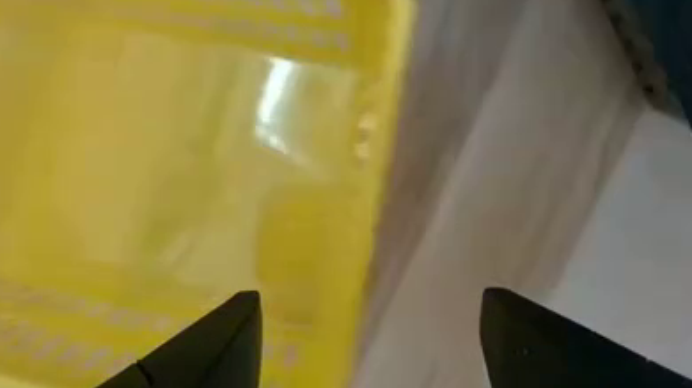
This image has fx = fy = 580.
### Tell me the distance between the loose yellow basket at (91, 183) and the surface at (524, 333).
around 15.7 cm

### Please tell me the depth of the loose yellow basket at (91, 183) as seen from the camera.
around 19.2 cm

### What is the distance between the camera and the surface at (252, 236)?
around 18.8 cm

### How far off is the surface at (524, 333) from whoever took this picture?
around 8.8 cm

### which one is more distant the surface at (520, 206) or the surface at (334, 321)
the surface at (520, 206)

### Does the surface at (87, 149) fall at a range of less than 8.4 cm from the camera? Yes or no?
no

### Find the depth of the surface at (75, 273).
around 19.3 cm

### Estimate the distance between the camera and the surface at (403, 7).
around 12.1 cm

